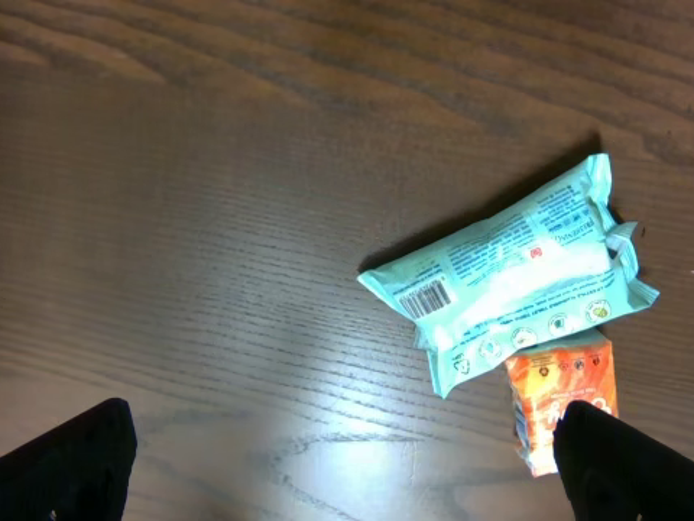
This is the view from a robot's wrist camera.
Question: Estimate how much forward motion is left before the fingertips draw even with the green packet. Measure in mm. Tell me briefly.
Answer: 131 mm or so.

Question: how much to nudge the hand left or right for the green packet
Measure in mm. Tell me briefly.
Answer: For the green packet: 91 mm right.

